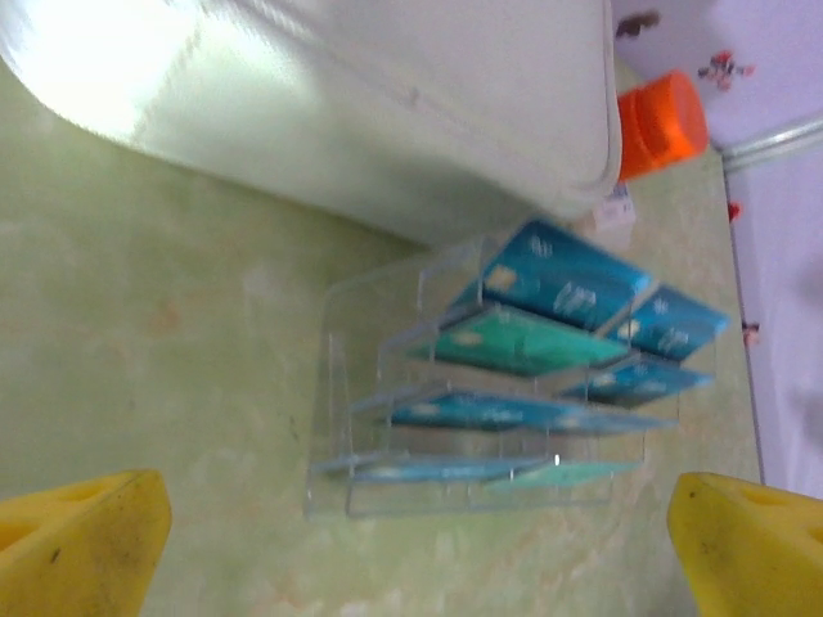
the credit cards at column 540, row 347 left/right of gripper = Right
tool tip to the credit cards at column 540, row 347 along axis = 104 millimetres
